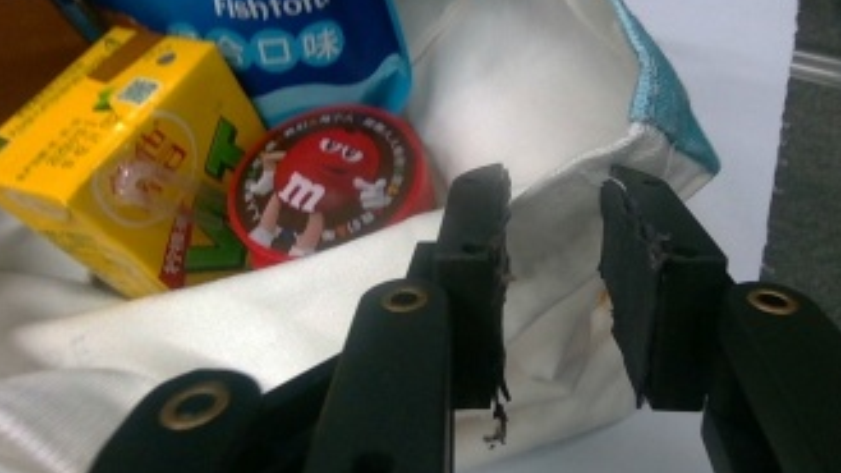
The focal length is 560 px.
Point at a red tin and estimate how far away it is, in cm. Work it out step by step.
Pixel: (323, 190)
Edges: (231, 213), (418, 143)
Size in pixels = √((418 − 231)² + (213 − 143)²) = 200 px
Actual size ≈ 6.3 cm
Depth = focal length × actual size ÷ size in pixels = 560 × 6.3 ÷ 200 = 17.6 cm
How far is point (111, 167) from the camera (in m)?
0.149
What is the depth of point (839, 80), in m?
1.149
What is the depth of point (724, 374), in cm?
7.3
